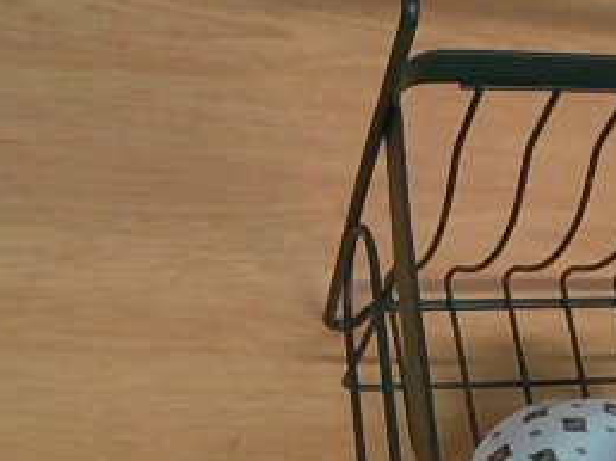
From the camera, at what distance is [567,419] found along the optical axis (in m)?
0.326

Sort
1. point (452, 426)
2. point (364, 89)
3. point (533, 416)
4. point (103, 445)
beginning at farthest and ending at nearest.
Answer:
point (364, 89)
point (452, 426)
point (103, 445)
point (533, 416)

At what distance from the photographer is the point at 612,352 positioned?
0.411 meters

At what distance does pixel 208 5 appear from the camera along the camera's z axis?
1.543 ft

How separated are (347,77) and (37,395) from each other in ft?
0.682

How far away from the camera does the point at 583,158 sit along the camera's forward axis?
465 millimetres

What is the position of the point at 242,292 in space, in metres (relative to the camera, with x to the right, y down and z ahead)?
(-0.026, 0.026, 0.397)

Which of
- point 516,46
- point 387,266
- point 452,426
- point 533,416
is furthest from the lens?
point 516,46

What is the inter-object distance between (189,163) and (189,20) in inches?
3.26

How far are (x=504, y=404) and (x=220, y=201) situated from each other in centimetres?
15.1

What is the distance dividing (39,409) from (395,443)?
0.444 feet

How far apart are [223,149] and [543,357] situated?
0.560 feet

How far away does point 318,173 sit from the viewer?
43.3 centimetres

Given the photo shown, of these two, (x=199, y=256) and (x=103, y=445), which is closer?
(x=103, y=445)

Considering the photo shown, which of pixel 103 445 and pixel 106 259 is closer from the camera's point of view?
pixel 103 445

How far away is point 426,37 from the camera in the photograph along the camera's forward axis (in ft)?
1.592

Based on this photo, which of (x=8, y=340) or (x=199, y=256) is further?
(x=199, y=256)

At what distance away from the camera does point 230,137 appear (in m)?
0.434

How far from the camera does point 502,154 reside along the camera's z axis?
18.03 inches

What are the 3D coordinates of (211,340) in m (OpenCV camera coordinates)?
(-0.038, 0.044, 0.385)

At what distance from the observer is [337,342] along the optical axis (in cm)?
39.3

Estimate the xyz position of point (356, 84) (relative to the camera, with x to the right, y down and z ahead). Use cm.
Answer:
(2.5, -7.2, 46.2)

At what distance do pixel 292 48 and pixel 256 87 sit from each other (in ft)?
0.103
